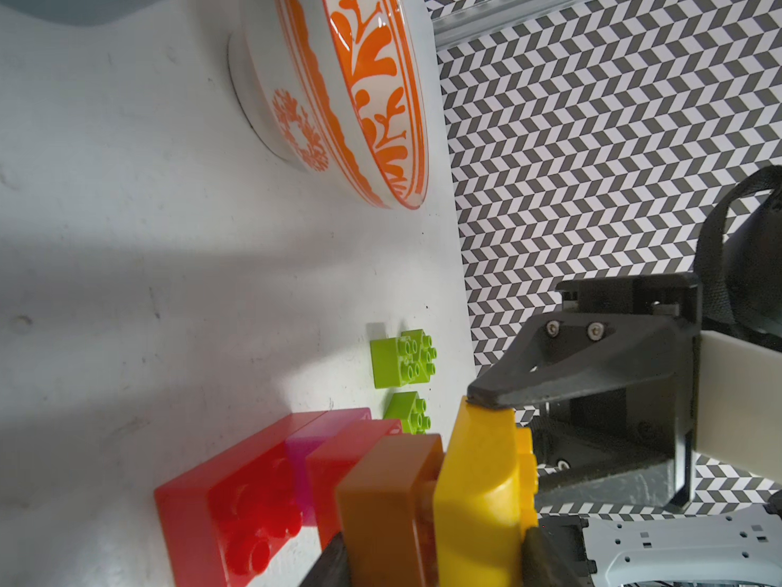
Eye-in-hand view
Q: Of the orange-brown brick seen at <390, 533> and the red brick seen at <223, 523>, which one is farther from the gripper's fingertips?
(1) the orange-brown brick (2) the red brick
A: (2)
Q: Would the bowl seen at <266, 78> be close enough for the gripper if its fingertips can move just 20 cm?
(1) No (2) Yes
A: (2)
